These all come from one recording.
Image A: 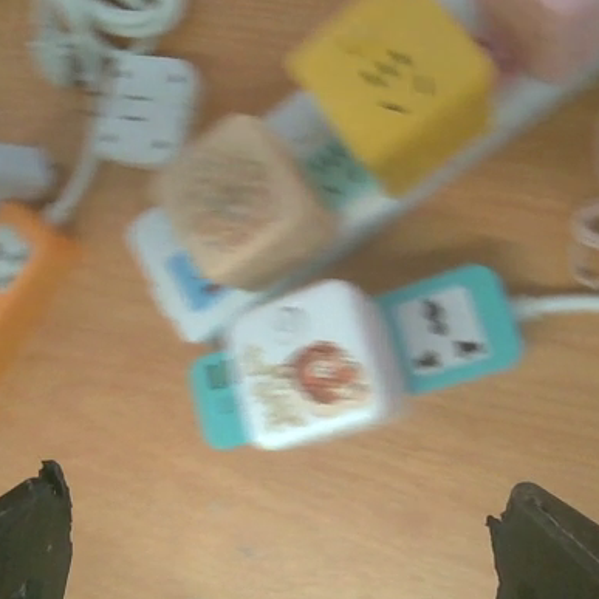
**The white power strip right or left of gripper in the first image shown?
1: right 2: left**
1

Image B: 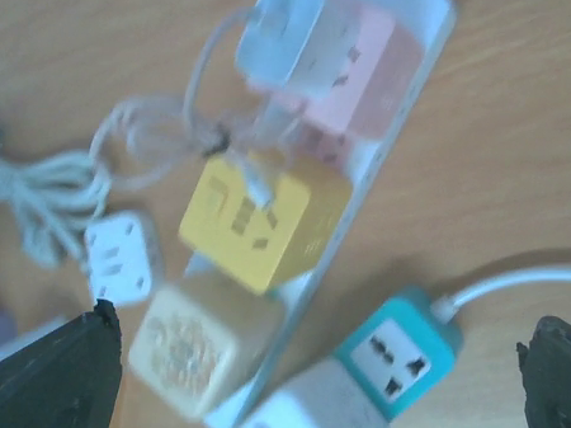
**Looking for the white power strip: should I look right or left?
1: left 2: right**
2

